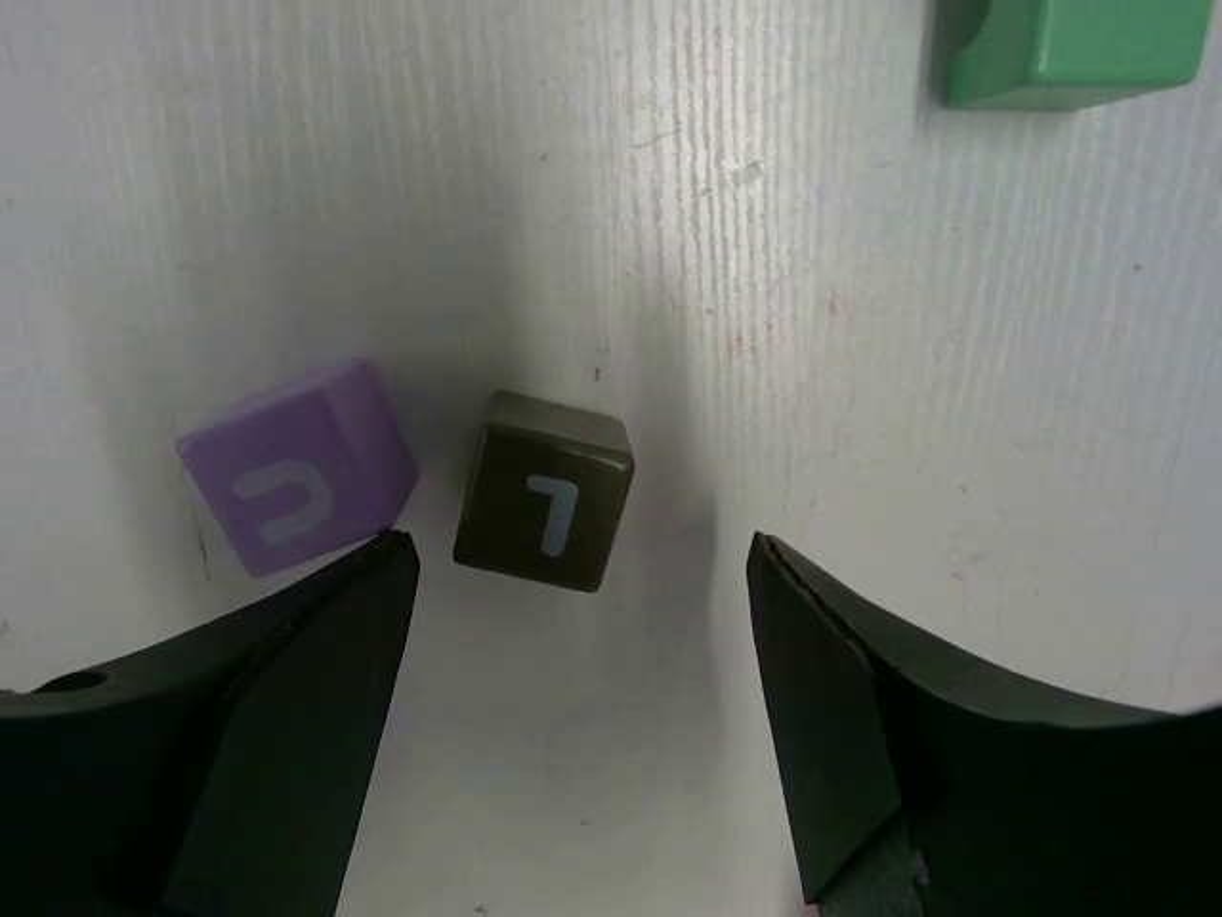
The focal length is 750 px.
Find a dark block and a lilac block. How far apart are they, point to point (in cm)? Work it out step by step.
Dark block: at (547, 490), depth ≈ 13.7 cm
Lilac block: at (296, 469), depth ≈ 13.0 cm
Gap across the image ≈ 4.3 cm
Depth gap = 13.7 − 13.0 = 0.7 cm
Straight-line distance = √(gap across the image² + depth gap²) = √(4.3² + 0.7²) = 4.4 cm
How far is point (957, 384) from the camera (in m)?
0.166
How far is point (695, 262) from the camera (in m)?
0.154
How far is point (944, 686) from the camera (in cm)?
7.6
